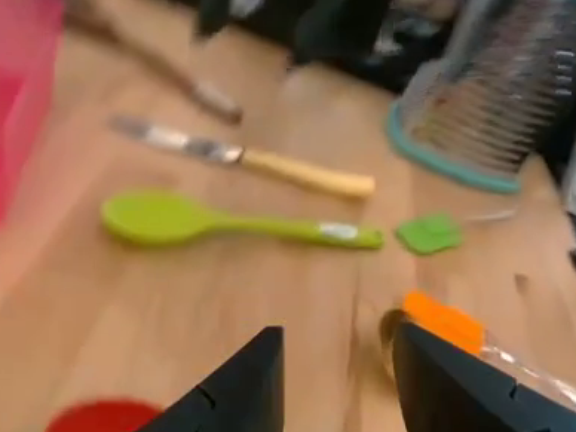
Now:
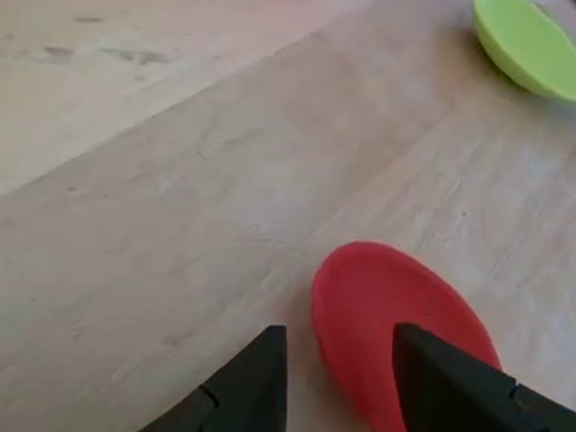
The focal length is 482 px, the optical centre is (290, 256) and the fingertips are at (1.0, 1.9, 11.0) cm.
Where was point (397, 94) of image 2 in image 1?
[77, 295]
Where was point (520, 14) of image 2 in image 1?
[138, 204]
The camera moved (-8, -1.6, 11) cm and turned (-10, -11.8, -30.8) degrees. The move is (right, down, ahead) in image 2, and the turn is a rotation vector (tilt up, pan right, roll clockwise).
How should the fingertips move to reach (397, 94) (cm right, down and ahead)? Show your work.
Same point in image 1: (77, 295)
Lens distortion: small
With the camera's turn undone = (77, 295) rotated by (10, 11.8, 30.8) degrees = (211, 130)
Shift in x = 211 - 397 = -186 px
Pixels from centre = 211 - 290 = -79 px
Depth = (focal length × move right - pixels from centre × move ahead) / shift = (482 × (-8) - (-79) × 11) / (-186) = (-3856 - (-869)) / (-186) = -2987 / (-186) = 16.1 cm
Right of the camera = (x - centre x) × depth / focal length = (397 - 290) × 16.1 / 482 = 3.6 cm
Down from the camera = (y - centre y) × depth / focal length = (94 - 256) × 16.1 / 482 = -5.4 cm
From the fingertips = (right, down, depth) - fingertips = (3.6, -5.4, 16.1) - (1.0, 1.9, 11.0) = (2.6, -7.3, 5.1) cm
Would the fingertips close on that exact spot? no
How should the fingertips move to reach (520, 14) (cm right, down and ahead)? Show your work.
Same point in image 1: (138, 204)
Lens distortion: small
With the camera's turn undone = (138, 204) rotated by (10, 11.8, 30.8) degrees = (303, 77)
Shift in x = 303 - 520 = -217 px
Pixels from centre = 303 - 290 = 13 px
Depth = (focal length × move right - pixels from centre × move ahead) / shift = (482 × (-8) - 13 × 11) / (-217) = (-3856 - 143) / (-217) = -3999 / (-217) = 18.4 cm
Right of the camera ≈ 8.9 cm
Down from the camera ≈ -9.4 cm
From the fingertips = (right, down, depth) - fingertips = (8.9, -9.4, 18.4) - (1.0, 1.9, 11.0) = (7.9, -11.3, 7.4) cm
Would the fingertips close on that exact spot? no
